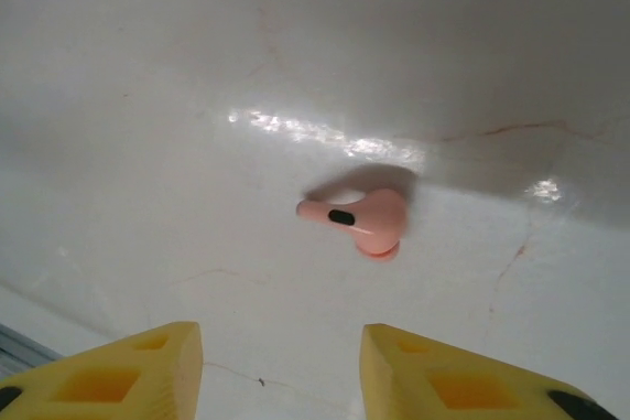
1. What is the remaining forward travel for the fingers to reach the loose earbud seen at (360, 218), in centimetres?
The loose earbud seen at (360, 218) is 2.5 centimetres ahead.
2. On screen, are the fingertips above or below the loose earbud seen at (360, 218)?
In the camera image, the fingertips are below the loose earbud seen at (360, 218).
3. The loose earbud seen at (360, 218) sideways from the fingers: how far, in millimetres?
I'd say 20 millimetres right.
